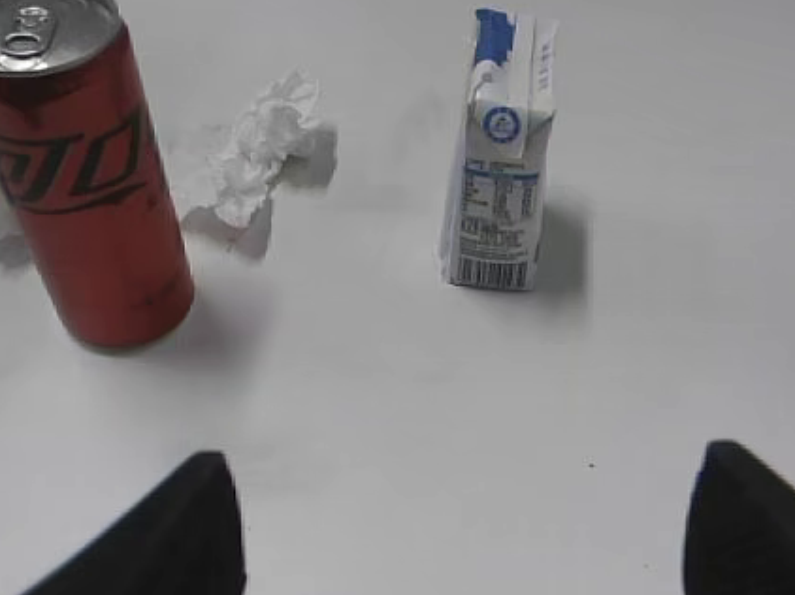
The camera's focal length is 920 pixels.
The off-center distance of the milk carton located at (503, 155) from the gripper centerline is 17 millimetres to the right.
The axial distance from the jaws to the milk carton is 254 millimetres.
